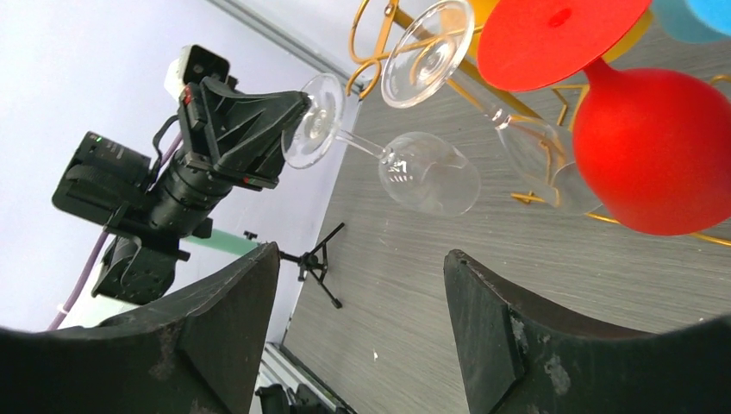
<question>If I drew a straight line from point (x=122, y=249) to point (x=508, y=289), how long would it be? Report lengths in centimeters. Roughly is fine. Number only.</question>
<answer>38</answer>
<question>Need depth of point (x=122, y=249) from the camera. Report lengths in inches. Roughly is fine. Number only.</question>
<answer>14</answer>
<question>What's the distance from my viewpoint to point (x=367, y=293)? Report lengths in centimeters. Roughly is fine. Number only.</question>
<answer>71</answer>
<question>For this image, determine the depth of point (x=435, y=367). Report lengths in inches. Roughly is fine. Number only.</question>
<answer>21</answer>
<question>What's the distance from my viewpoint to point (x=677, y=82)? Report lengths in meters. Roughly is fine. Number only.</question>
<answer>0.19</answer>
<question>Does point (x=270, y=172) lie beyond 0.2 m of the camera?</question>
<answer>Yes.</answer>
